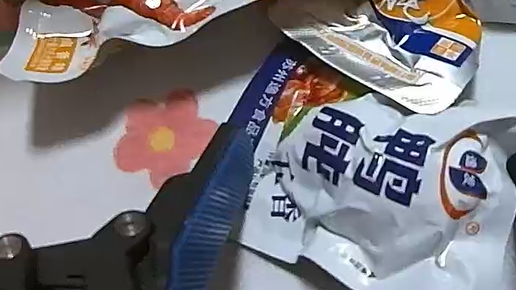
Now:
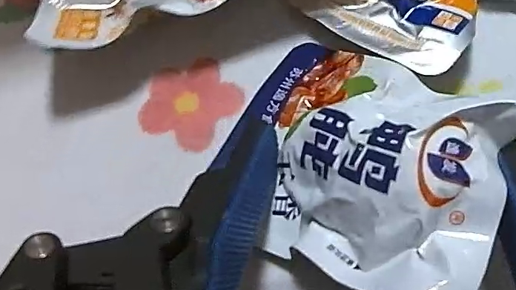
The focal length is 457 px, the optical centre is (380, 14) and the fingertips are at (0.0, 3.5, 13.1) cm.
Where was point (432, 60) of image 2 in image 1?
[430, 97]
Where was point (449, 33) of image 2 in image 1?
[450, 64]
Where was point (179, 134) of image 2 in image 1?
[154, 173]
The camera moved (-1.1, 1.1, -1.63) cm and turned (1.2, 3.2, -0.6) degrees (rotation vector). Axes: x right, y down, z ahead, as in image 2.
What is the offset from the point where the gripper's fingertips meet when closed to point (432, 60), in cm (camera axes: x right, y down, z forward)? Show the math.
Match in image 1: (430, 97)
Lens distortion: small
With the camera's turn undone = (430, 97) rotated by (-1.2, -3.2, 0.6) degrees = (404, 107)
Disparity in y = 107 - 60 = 47 px
Pixels from centre = 107 - 14 = 93 px
Depth = (focal length · move down - pixels from centre · move ahead) / disparity = (457 · 1.1 - 93 · (-1.63)) / 47 = (502.7 - (-151.59)) / 47 = 654.29 / 47 = 13.9 cm
Right of the camera = (x - centre x) · depth / focal length = (432 - 380) · 13.9 / 457 = 1.6 cm
Down from the camera = (y - centre y) · depth / focal length = (60 - 14) · 13.9 / 457 = 1.4 cm
Offset = (right, down, depth) - fingertips = (1.6, 1.4, 13.9) - (0.0, 3.5, 13.1) = (1.6, -2.1, 0.8) cm
Is that point where the fingertips would close? maybe
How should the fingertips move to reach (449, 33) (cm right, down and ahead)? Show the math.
Match in image 1: (450, 64)
Lens distortion: small
With the camera's turn undone = (450, 64) rotated by (-1.2, -3.2, 0.6) degrees = (424, 74)
Disparity in y = 74 - 33 = 41 px
Pixels from centre = 74 - 14 = 60 px
Depth = (focal length · move down - pixels from centre · move ahead) / disparity = (457 · 1.1 - 60 · (-1.63)) / 41 = (502.7 - (-97.8)) / 41 = 600.5 / 41 = 14.6 cm
Right of the camera = (x - centre x) · depth / focal length = (449 - 380) · 14.6 / 457 = 2.2 cm
Down from the camera = (y - centre y) · depth / focal length = (33 - 14) · 14.6 / 457 = 0.6 cm
Offset = (right, down, depth) - fingertips = (2.2, 0.6, 14.6) - (0.0, 3.5, 13.1) = (2.2, -2.9, 1.5) cm
Is that point where the fingertips would close? no
